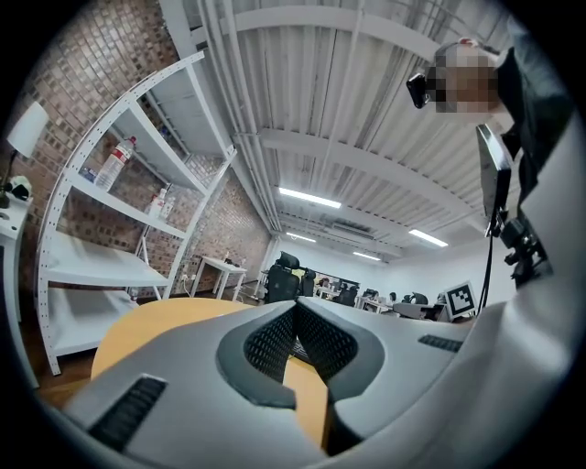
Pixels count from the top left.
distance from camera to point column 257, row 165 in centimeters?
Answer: Roughly 236 cm from the viewpoint.
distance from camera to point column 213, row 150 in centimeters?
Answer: Roughly 105 cm from the viewpoint.
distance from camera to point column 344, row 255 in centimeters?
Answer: Roughly 459 cm from the viewpoint.
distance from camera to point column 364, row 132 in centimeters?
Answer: Roughly 147 cm from the viewpoint.
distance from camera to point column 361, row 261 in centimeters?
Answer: Roughly 451 cm from the viewpoint.
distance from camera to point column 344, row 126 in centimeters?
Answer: Roughly 148 cm from the viewpoint.
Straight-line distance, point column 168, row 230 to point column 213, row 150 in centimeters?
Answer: roughly 81 cm
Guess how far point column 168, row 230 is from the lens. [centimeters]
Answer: 74 cm.
